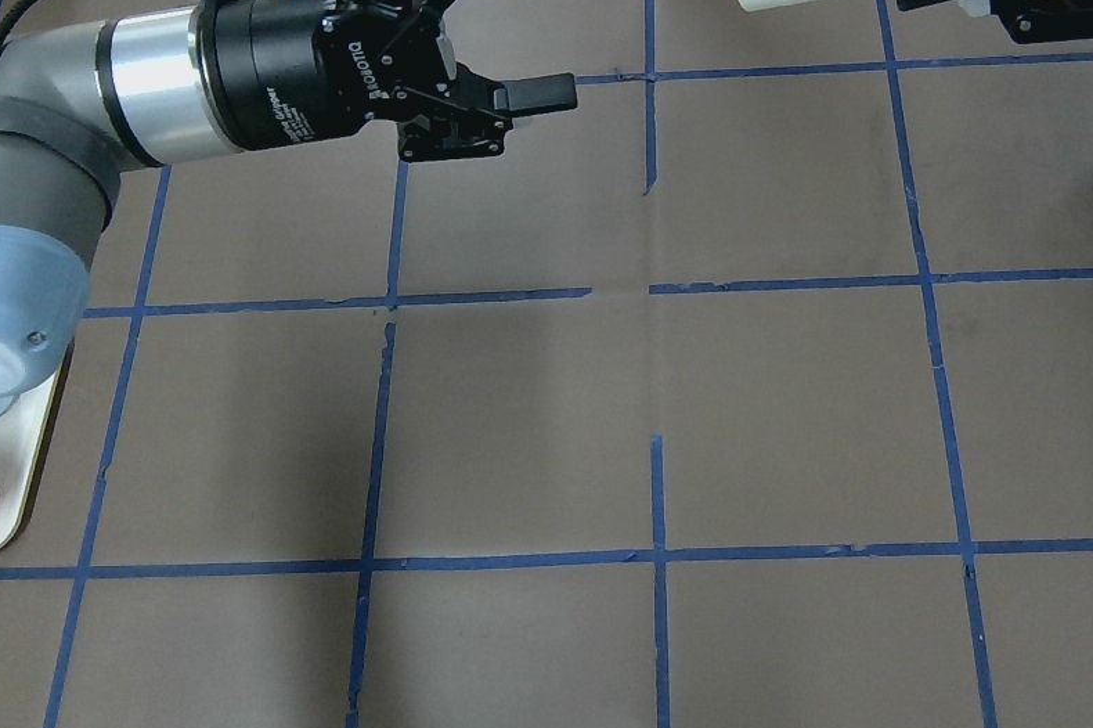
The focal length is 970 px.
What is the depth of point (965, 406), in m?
0.826
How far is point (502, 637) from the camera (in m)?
0.767
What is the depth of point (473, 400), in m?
0.851
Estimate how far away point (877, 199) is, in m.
0.908
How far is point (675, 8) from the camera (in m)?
1.010
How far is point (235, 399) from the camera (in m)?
0.861
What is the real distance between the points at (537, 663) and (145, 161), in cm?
47.5
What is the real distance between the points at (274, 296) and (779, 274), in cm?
47.0
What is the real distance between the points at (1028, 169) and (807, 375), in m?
0.300
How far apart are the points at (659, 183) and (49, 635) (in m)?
0.648
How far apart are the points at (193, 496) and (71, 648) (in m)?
0.144
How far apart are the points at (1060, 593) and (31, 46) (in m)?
0.771
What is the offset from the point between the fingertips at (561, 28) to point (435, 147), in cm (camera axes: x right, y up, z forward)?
-7.4, -5.3, 4.7
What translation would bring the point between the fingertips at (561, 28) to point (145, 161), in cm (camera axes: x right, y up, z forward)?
-20.8, -7.0, -1.0
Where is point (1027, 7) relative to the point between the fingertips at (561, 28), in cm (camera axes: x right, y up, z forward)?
20.8, -1.3, -7.7
